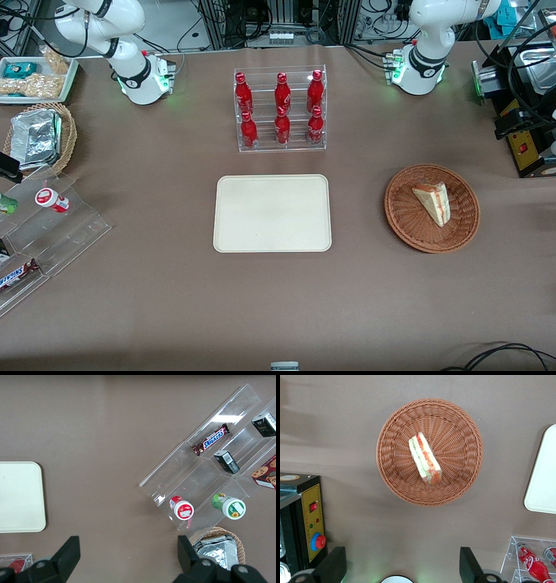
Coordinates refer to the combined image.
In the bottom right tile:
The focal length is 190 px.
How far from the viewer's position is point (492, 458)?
1.914ft

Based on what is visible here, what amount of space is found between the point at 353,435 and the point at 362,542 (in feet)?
1.199

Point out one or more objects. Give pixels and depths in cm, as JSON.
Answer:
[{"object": "sandwich", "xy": [424, 457], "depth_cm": 49.0}, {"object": "basket", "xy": [462, 424], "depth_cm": 53.4}]

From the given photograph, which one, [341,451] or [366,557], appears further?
[366,557]

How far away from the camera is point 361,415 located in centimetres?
57.3

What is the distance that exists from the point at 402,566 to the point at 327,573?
638 millimetres

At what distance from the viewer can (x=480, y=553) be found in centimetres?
66.7

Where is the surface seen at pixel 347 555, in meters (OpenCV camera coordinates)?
(-0.258, 0.278, 0.698)

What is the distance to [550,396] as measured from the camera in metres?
0.533

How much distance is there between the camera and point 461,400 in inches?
21.55

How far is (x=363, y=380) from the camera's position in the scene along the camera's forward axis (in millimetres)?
549

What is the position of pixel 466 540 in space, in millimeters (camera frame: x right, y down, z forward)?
(166, 209, 657)

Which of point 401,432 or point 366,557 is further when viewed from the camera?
point 366,557

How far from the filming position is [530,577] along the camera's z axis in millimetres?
592

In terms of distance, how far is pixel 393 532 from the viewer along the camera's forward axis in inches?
26.16

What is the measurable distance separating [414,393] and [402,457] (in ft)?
0.590

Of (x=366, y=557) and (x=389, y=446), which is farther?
(x=366, y=557)

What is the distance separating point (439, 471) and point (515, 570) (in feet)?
1.551
